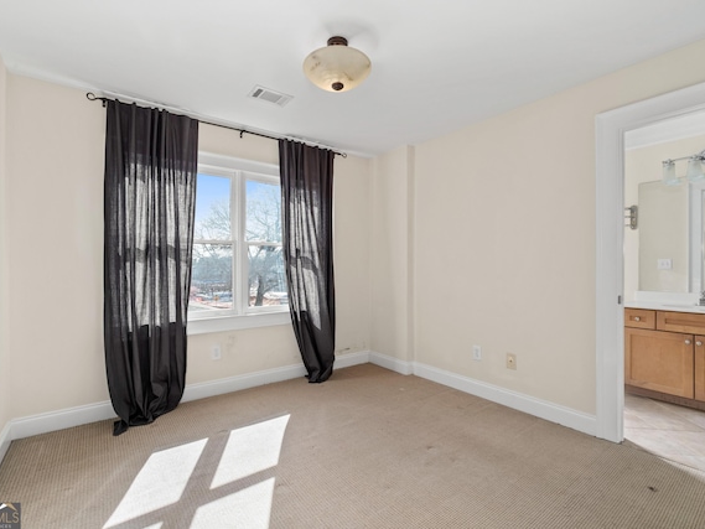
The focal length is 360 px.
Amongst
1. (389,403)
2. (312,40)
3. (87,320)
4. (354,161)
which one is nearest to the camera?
(312,40)

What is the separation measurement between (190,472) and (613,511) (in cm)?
221

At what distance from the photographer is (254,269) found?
358 centimetres

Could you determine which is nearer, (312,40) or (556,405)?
(312,40)

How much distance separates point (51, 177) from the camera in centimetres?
247

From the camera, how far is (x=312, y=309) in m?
3.74

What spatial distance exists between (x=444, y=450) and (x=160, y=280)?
7.93 feet

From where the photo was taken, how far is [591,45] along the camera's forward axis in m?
2.19

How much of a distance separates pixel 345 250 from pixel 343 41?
2.41 metres

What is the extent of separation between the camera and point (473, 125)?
339 cm

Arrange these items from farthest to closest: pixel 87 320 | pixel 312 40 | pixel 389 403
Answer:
pixel 389 403 → pixel 87 320 → pixel 312 40

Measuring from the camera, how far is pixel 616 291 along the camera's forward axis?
2.49m

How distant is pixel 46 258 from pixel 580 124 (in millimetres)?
3949

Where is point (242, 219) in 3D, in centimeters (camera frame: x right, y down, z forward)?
(-108, -44, 346)

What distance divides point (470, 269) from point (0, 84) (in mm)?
3738

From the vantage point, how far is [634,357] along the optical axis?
3414 millimetres

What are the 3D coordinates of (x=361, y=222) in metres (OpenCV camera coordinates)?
(0.09, -0.51, 4.33)

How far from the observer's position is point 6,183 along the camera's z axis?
2.30 metres

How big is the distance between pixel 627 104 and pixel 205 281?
3501 millimetres

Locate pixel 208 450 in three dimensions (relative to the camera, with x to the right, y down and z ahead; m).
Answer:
(-0.93, 1.20, 2.29)

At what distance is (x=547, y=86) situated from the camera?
8.81 ft

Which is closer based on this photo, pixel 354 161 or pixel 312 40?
pixel 312 40

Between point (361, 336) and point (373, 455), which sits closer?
point (373, 455)
